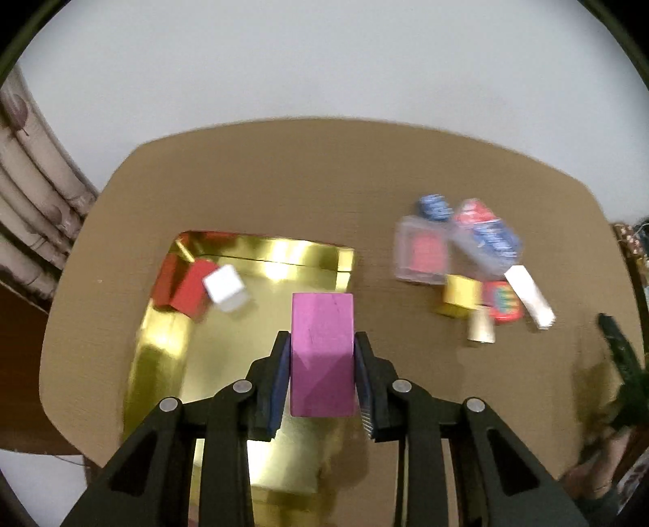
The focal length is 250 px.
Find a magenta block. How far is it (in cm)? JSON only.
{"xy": [323, 317], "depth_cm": 11.3}
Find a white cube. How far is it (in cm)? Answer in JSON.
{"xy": [224, 286], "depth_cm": 21.0}
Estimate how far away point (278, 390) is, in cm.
8.0
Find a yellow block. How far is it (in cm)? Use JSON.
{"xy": [463, 291], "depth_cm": 20.6}
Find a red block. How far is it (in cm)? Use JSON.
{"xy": [190, 299], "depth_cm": 21.7}
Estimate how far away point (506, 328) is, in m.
0.213
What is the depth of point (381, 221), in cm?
27.0
